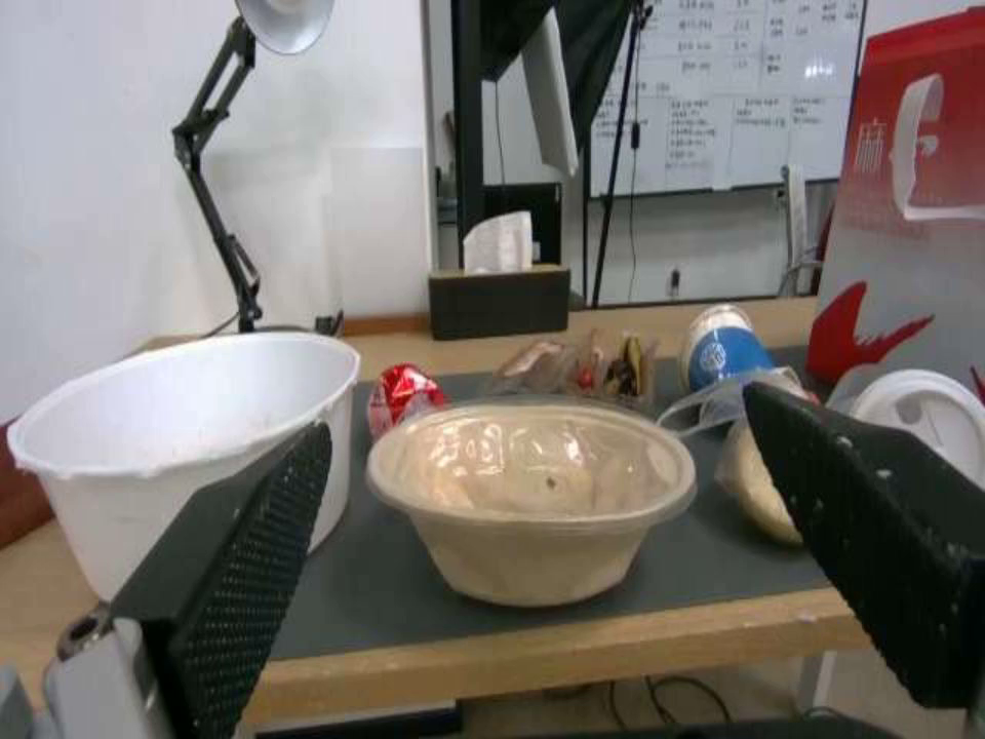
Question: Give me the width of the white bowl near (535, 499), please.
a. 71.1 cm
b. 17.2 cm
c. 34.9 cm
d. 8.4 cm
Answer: b.

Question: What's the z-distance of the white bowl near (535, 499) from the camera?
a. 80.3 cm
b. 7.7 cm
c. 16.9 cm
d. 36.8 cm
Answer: d.

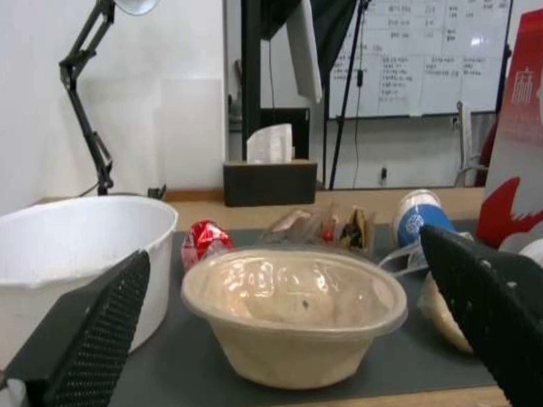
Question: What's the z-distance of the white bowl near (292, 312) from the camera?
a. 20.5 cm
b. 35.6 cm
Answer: b.

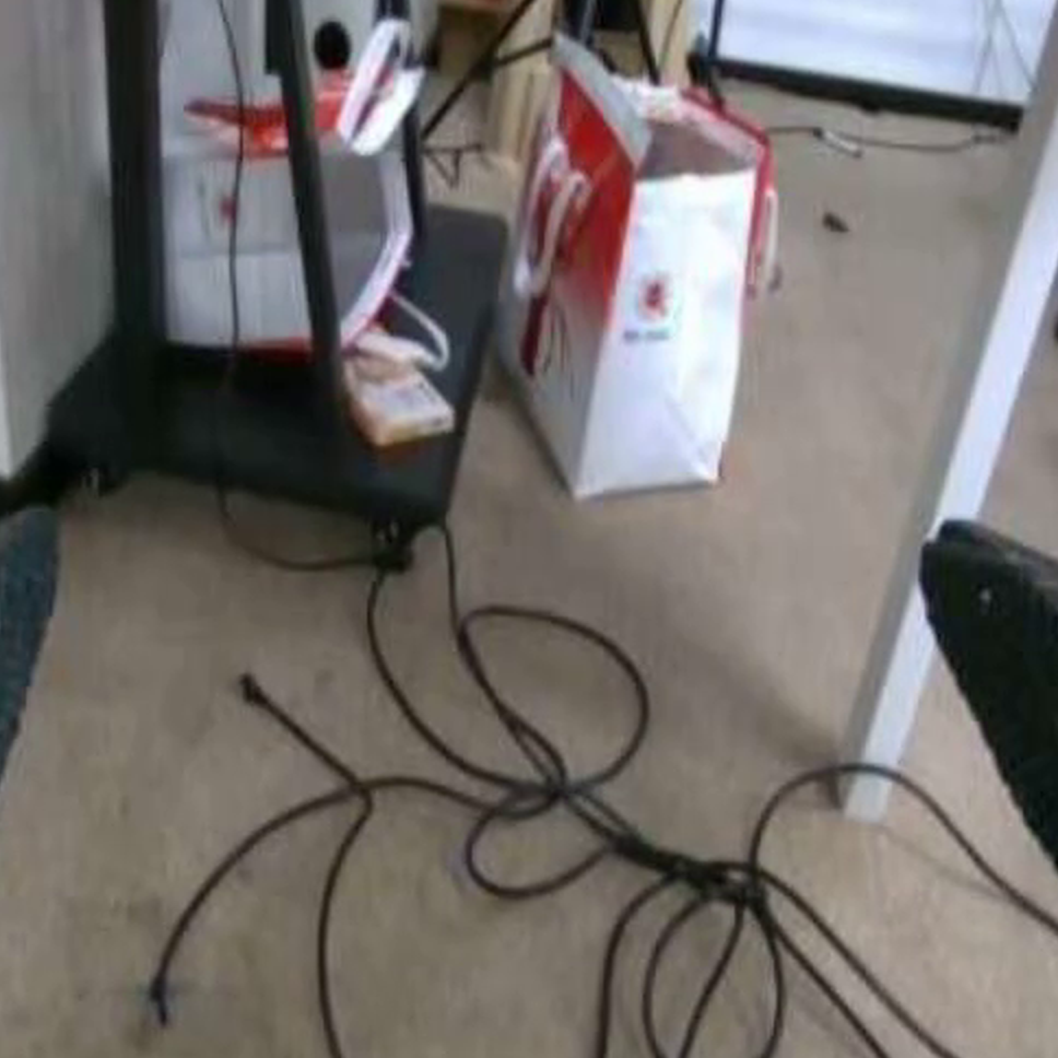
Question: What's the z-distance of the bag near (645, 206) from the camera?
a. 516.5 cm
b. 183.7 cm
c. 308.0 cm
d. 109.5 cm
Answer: d.

